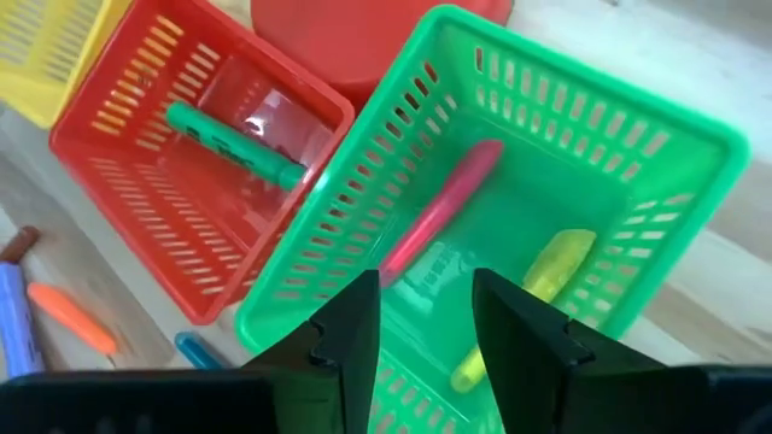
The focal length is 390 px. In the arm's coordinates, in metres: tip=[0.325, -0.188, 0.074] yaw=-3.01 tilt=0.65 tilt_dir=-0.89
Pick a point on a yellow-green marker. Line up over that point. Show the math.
Yellow-green marker: pixel (544, 283)
Where the gripper would land: (478, 284)
Gap right in the image ≈ 0.029 m
Gap up in the image ≈ 0.000 m
Image right, in the arm's axes = (cos(yaw), sin(yaw)) = (cos(-3.01), sin(-3.01)) = (-0.991, -0.131)
Image up, in the arm's axes = (-sin(yaw), cos(yaw)) = (0.131, -0.991)
Move = gap right × image right + gap up × image up = 0.029 × (-0.991, -0.131) + 0.000 × (0.131, -0.991) = (-0.029, -0.004) m
Goal = tip + move = (0.325, -0.188) + (-0.029, -0.004) = (0.296, -0.192) m
Distance to move = √((-0.029)² + (-0.004)²) = 0.029 m
Lined up before the move (within 0.02 m)? 0.029 ≥ 0.02, so no
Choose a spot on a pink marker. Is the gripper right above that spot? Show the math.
Pink marker: pixel (440, 211)
Where the gripper would land: (478, 284)
Gap right in the image ≈ -0.014 m
Gap up in the image ≈ 0.034 m
Image right, in the arm's axes = (cos(yaw), sin(yaw)) = (cos(-3.01), sin(-3.01)) = (-0.991, -0.131)
Image up, in the arm's axes = (-sin(yaw), cos(yaw)) = (0.131, -0.991)
Move = gap right × image right + gap up × image up = -0.014 × (-0.991, -0.131) + 0.034 × (0.131, -0.991) = (0.018, -0.032) m
Goal = tip + move = (0.325, -0.188) + (0.018, -0.032) = (0.343, -0.220) m
Distance to move = √(0.018² + (-0.032)²) = 0.037 m
Lined up (within 0.02 m)? 0.037 ≥ 0.02, so no
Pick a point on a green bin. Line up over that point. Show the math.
Green bin: pixel (676, 121)
Where the gripper would land: (478, 284)
Gap right in the image ≈ 0.069 m
Gap up in the image ≈ 0.047 m
Image right, in the arm's axes = (cos(yaw), sin(yaw)) = (cos(-3.01), sin(-3.01)) = (-0.991, -0.131)
Image up, in the arm's axes = (-sin(yaw), cos(yaw)) = (0.131, -0.991)
Move = gap right × image right + gap up × image up = 0.069 × (-0.991, -0.131) + 0.047 × (0.131, -0.991) = (-0.062, -0.056) m
Goal = tip + move = (0.325, -0.188) + (-0.062, -0.056) = (0.263, -0.244) m
Distance to move = √((-0.062)² + (-0.056)²) = 0.084 m
Lined up before the move (within 0.02 m)? 0.084 ≥ 0.02, so no
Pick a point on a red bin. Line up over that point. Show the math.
Red bin: pixel (115, 115)
Where the gripper would land: (478, 284)
Gap right in the image ≈ -0.198 m
Gap up in the image ≈ 0.098 m
Image right, in the arm's axes = (cos(yaw), sin(yaw)) = (cos(-3.01), sin(-3.01)) = (-0.991, -0.131)
Image up, in the arm's axes = (-sin(yaw), cos(yaw)) = (0.131, -0.991)
Move = gap right × image right + gap up × image up = -0.198 × (-0.991, -0.131) + 0.098 × (0.131, -0.991) = (0.209, -0.071) m
Goal = tip + move = (0.325, -0.188) + (0.209, -0.071) = (0.534, -0.259) m
Distance to move = √(0.209² + (-0.071)²) = 0.221 m
Lined up before the move (within 0.02 m)? 0.221 ≥ 0.02, so no
